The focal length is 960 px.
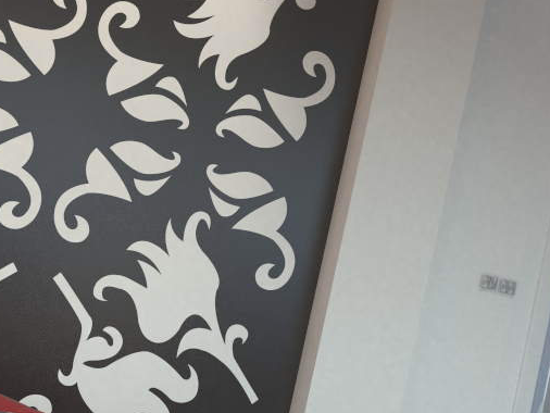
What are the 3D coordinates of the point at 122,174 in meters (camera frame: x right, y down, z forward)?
(-0.64, -0.13, 3.99)

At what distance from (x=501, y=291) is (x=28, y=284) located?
2078 millimetres

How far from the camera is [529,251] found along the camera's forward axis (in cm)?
446

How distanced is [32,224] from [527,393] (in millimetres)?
2301

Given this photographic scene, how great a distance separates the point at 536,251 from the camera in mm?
4467

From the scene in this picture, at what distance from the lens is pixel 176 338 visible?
4.02 metres

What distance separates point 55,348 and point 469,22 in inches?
87.2

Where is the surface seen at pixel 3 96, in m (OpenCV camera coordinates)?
(-1.11, -0.45, 3.88)

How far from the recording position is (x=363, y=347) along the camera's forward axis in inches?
158

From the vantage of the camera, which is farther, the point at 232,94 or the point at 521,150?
the point at 521,150

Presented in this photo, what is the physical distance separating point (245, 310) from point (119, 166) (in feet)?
2.65

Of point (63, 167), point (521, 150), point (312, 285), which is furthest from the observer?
point (521, 150)

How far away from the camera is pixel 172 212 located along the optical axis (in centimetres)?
404

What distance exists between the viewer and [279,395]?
4.12 metres

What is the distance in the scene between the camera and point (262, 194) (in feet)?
13.6

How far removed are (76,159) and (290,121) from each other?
3.08 feet

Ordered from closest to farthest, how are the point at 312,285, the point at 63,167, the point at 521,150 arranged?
the point at 63,167 < the point at 312,285 < the point at 521,150

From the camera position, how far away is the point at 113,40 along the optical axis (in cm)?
401

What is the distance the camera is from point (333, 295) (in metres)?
4.00

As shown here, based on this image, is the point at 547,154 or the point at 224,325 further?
the point at 547,154

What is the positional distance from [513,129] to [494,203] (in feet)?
1.14

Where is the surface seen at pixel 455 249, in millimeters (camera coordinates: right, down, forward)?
(794, 191, 4365)

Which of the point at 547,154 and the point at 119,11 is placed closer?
the point at 119,11
